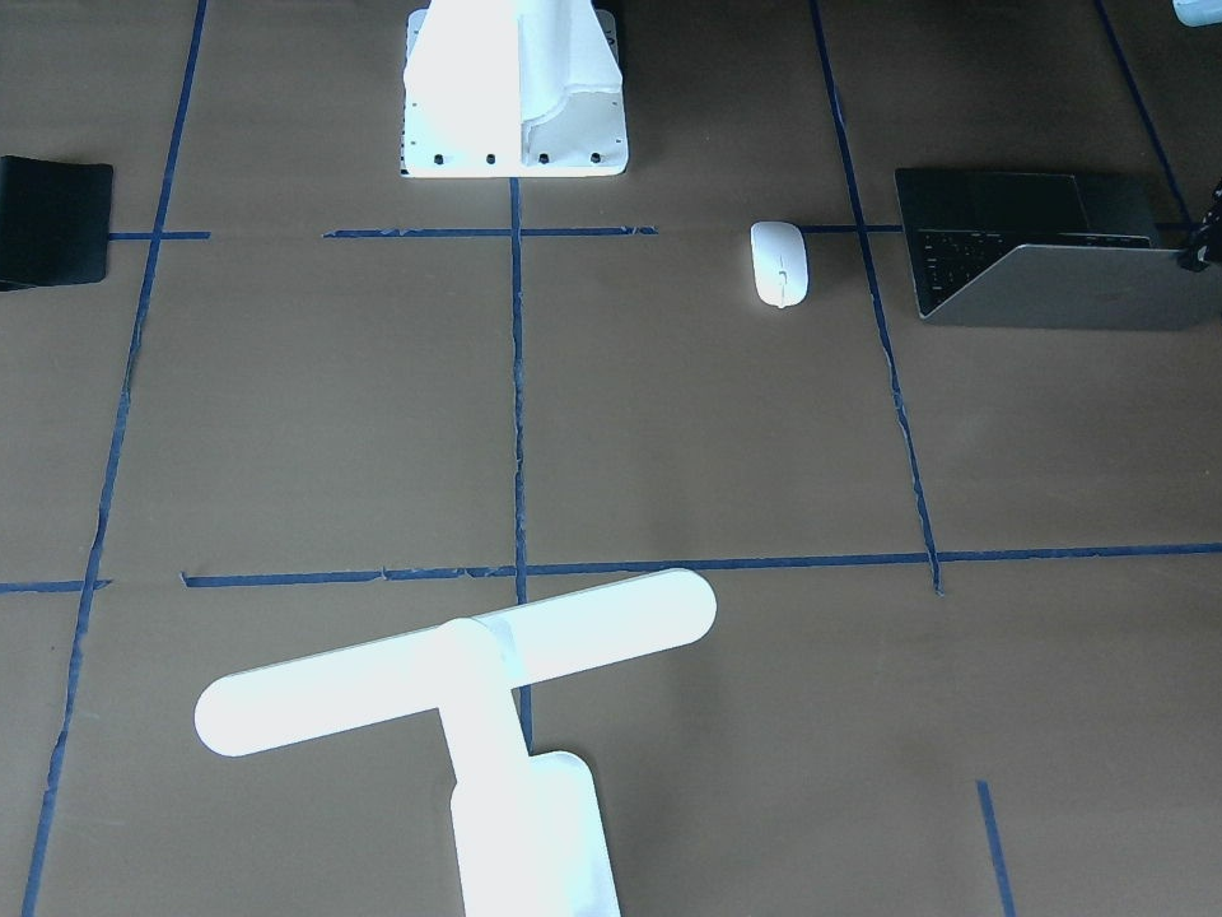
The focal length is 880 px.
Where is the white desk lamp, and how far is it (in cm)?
(528, 833), 42.0 cm
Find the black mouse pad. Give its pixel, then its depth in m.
(49, 222), 0.969 m
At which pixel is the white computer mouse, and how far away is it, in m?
(778, 248), 0.974 m
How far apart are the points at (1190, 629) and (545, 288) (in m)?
0.73
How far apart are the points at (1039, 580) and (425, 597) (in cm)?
59.0
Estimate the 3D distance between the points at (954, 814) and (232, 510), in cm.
71.1
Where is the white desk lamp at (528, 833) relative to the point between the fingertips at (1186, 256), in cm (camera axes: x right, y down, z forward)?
-56.0, 36.0, -35.6
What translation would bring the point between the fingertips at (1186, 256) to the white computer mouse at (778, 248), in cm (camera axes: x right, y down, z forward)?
-31.6, -5.6, 19.8
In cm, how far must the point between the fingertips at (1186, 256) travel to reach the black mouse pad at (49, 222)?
114.1
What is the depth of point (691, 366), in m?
0.93
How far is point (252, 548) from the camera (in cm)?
83.4
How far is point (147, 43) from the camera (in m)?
1.09
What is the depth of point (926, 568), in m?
0.85
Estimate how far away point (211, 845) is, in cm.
72.9
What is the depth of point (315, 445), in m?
0.88
